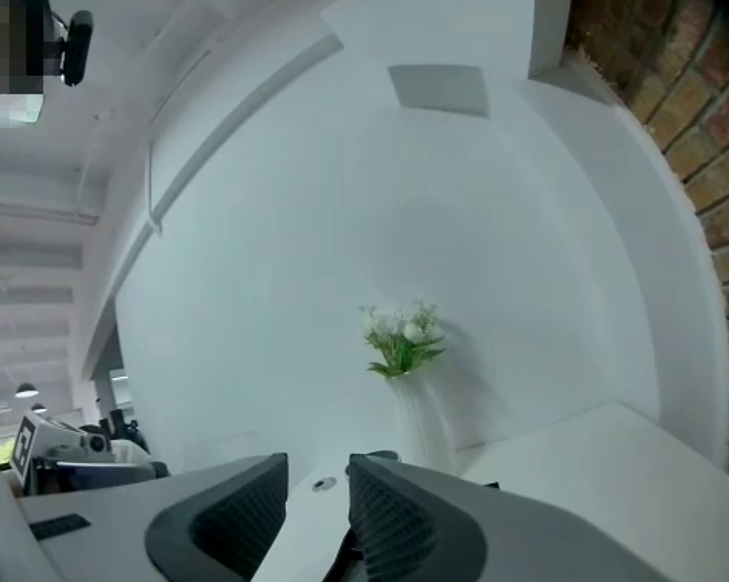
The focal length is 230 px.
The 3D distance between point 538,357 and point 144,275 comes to 1.81 m.
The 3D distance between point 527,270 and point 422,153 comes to 0.37 m.
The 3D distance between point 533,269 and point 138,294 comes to 1.88 m.
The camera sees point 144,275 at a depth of 1.05 m.
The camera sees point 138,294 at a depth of 1.08 m.
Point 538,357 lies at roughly 0.43 m from the camera.
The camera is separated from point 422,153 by 0.57 m.
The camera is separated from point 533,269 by 0.46 m.
